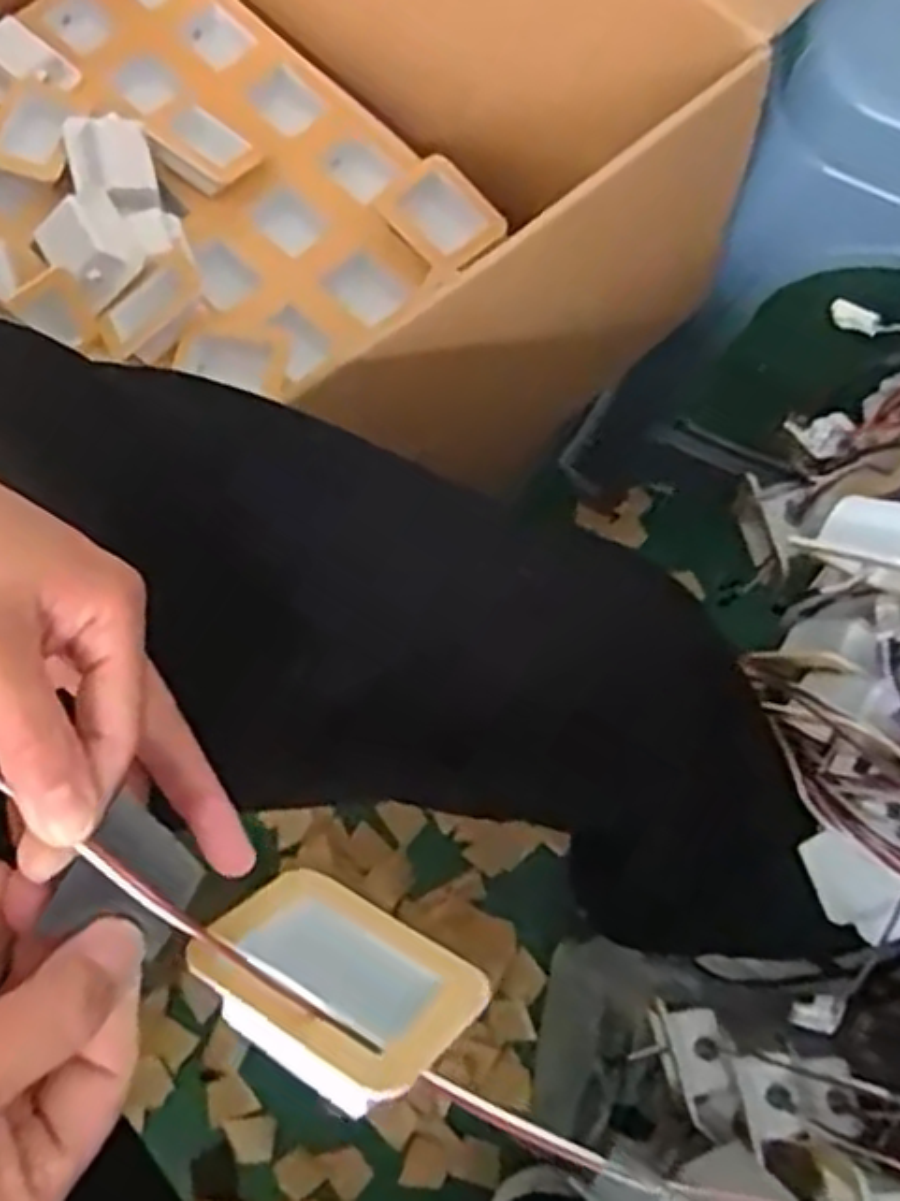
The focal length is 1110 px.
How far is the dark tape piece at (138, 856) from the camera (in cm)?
29.3
